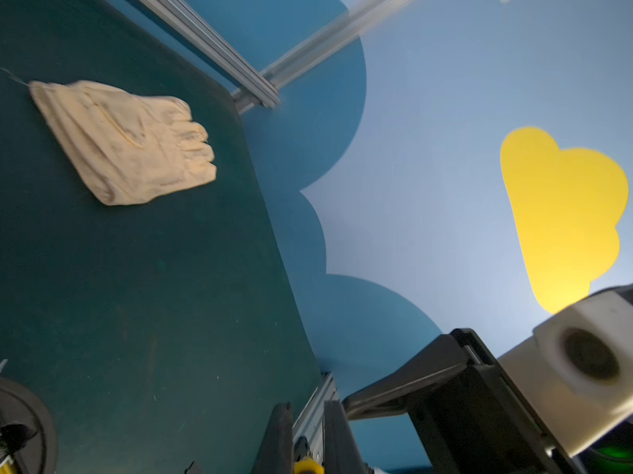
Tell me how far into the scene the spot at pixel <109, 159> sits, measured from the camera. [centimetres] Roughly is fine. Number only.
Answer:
31
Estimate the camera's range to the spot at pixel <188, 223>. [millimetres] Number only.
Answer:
403
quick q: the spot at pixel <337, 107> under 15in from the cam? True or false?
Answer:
False
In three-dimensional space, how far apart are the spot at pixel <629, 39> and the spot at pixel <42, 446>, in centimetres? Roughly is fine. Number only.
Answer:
84
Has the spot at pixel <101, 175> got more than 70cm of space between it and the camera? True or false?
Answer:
False
